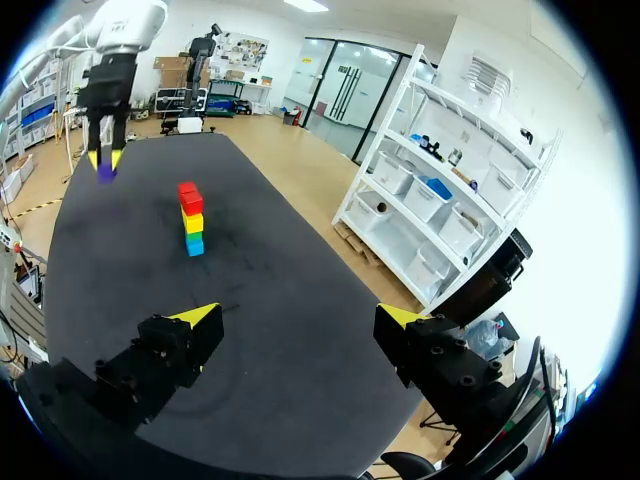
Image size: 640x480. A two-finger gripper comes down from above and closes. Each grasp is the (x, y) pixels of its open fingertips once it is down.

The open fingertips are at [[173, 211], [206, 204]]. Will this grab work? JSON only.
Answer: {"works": true}

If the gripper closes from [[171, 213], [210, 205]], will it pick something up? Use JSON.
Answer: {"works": true}

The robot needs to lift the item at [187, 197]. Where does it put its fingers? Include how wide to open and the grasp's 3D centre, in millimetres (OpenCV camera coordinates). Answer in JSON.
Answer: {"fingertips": [[177, 210], [203, 205]], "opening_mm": 53, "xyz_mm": [-209, -45, 340]}

